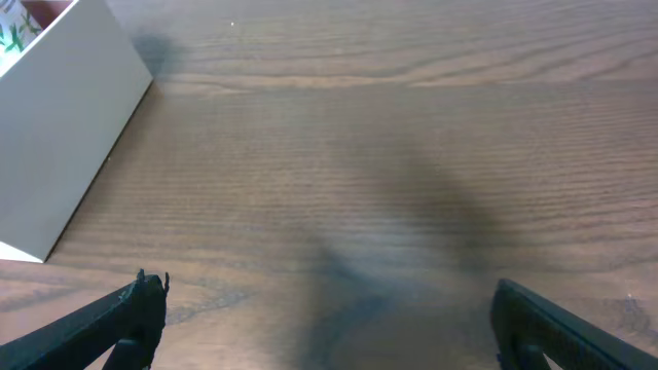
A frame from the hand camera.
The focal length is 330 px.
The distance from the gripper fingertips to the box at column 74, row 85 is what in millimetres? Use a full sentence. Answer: The box is located 255 millimetres from the end effector's fingertips.
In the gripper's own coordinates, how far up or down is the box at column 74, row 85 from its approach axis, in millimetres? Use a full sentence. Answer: In the end effector's frame, the vertical correction needed to align with the box at column 74, row 85 is 36 millimetres up.
